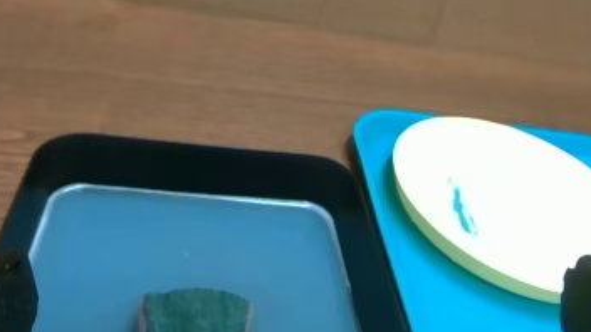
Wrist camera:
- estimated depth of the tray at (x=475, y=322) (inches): 12.3
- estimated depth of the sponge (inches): 10.1
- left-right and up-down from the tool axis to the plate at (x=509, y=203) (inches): right: 6.3 and down: 7.5
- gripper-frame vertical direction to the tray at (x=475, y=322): down
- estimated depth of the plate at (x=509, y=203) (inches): 16.4
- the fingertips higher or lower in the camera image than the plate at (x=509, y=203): lower
